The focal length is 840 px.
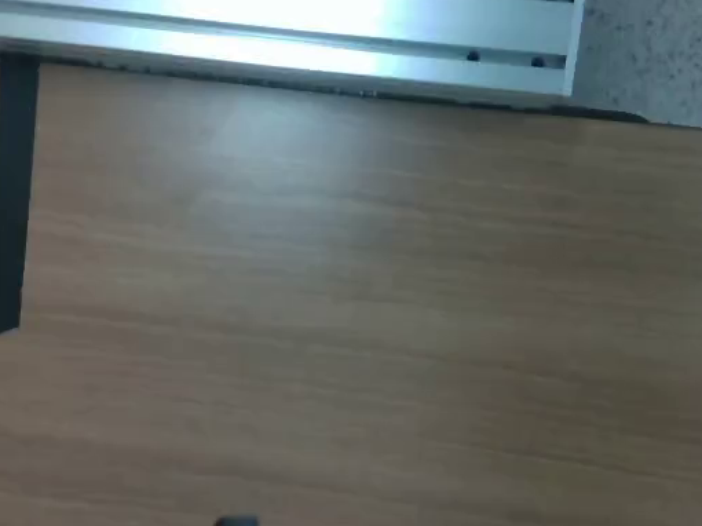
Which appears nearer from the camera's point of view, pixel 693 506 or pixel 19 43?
pixel 19 43

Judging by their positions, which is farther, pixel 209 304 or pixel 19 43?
pixel 209 304

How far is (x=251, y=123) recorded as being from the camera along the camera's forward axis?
46.1 centimetres

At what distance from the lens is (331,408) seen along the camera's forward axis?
18.52 inches

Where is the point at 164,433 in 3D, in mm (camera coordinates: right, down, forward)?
(-106, 96, 478)

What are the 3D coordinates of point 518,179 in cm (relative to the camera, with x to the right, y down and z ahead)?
(9.0, -4.5, 45.4)

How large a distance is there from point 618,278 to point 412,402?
0.423 feet

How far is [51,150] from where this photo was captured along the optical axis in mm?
469

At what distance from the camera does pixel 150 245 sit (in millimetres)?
470

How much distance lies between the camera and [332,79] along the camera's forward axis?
41.8 centimetres

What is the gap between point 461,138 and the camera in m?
0.454

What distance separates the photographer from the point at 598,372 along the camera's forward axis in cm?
45.9

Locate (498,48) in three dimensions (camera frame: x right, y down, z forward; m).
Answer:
(0.068, -0.099, 0.390)

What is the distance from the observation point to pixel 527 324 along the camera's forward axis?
46.0 centimetres

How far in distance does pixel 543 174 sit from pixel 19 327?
0.998ft

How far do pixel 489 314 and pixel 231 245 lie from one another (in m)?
0.147

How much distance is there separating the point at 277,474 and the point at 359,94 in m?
0.216

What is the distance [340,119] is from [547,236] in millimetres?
128

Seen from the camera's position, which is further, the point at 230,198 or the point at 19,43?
the point at 230,198

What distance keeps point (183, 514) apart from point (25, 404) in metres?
0.110

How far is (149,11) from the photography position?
1.309 ft
